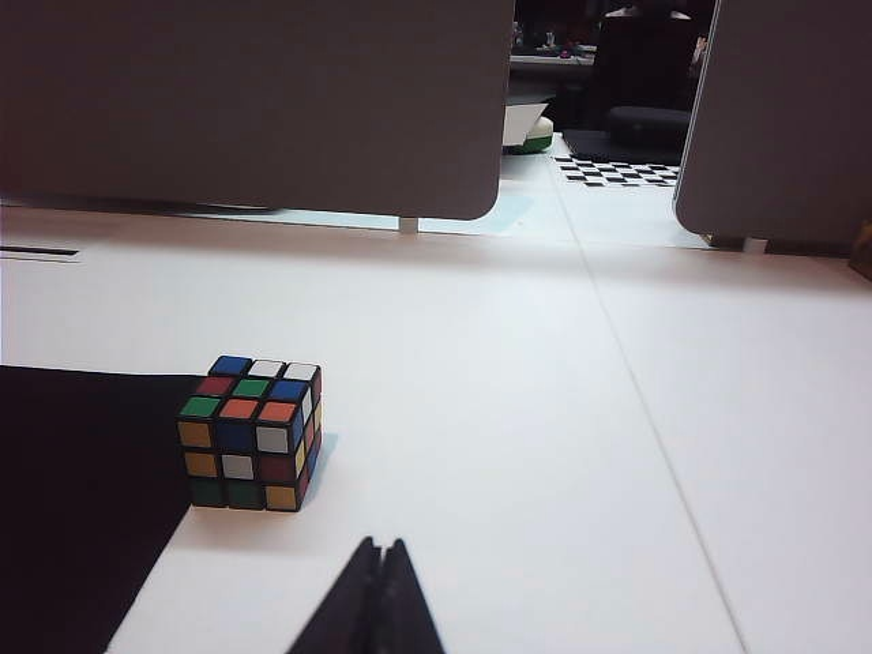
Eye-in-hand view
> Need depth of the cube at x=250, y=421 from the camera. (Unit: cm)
I'd say 29.8 cm.
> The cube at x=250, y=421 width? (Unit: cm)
That'd be about 7.7 cm.
